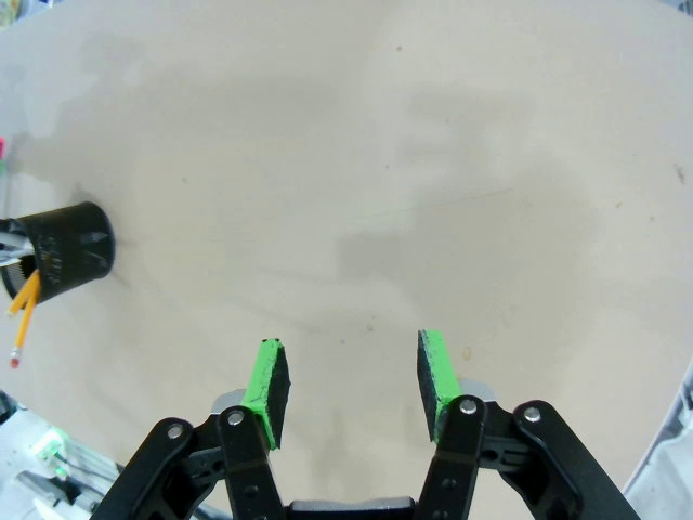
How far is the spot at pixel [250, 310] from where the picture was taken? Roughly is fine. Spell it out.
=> Three hundred twenty millimetres
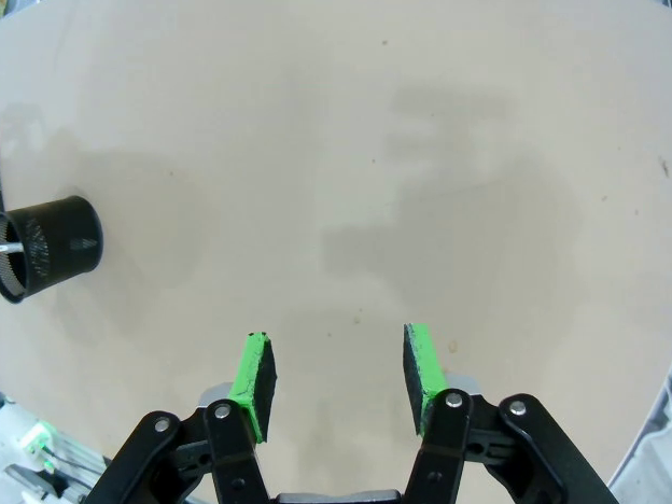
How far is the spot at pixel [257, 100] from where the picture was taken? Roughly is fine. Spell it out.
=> Two hundred seventy-five millimetres
